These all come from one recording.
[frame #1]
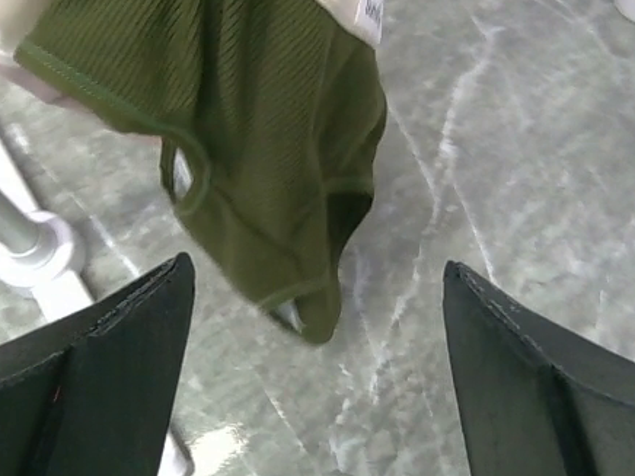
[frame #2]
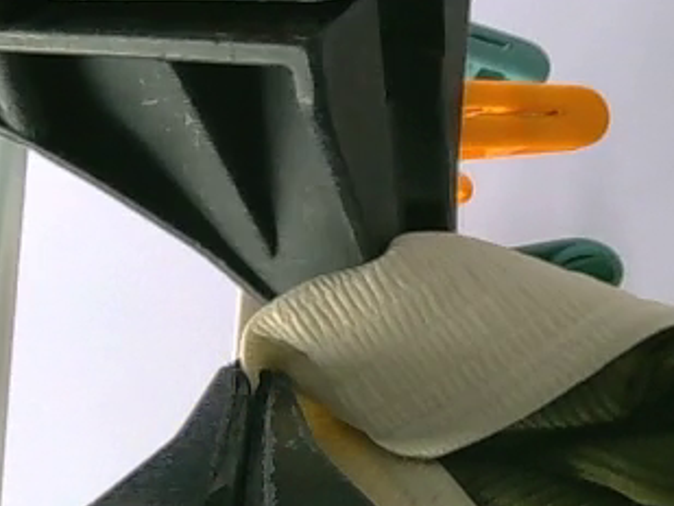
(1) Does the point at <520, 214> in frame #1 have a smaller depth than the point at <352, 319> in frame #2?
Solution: no
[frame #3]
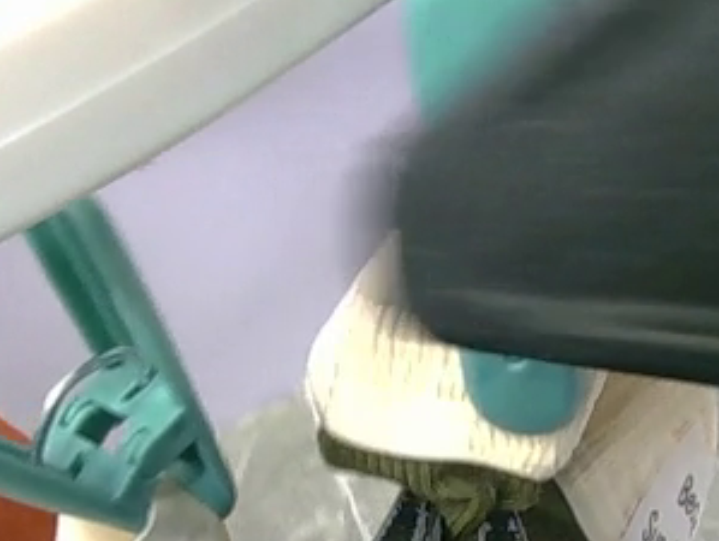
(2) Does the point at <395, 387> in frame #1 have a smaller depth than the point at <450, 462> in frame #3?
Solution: no
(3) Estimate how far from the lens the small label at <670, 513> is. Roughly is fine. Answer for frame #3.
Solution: about 6 in
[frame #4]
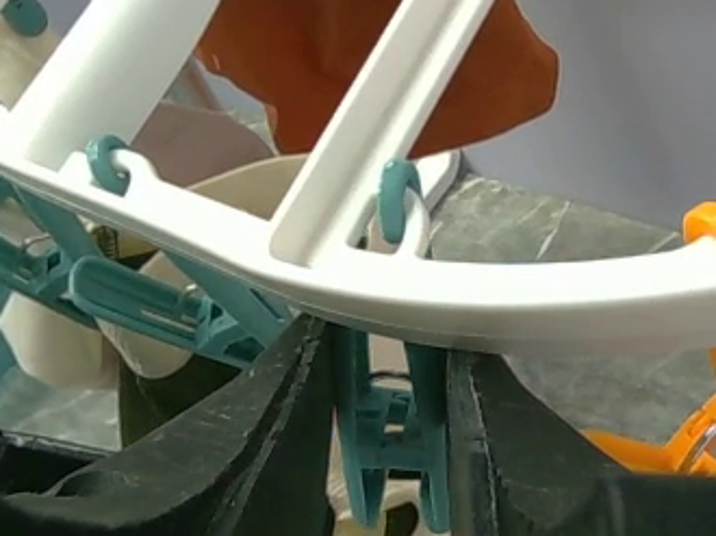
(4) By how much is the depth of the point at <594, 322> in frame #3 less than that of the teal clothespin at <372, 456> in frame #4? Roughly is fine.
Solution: 3 in
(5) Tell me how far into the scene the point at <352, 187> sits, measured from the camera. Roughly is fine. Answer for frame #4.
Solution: about 5 in
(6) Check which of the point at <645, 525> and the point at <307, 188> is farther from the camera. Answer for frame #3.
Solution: the point at <307, 188>
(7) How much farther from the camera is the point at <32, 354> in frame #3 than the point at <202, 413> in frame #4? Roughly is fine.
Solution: 18 in
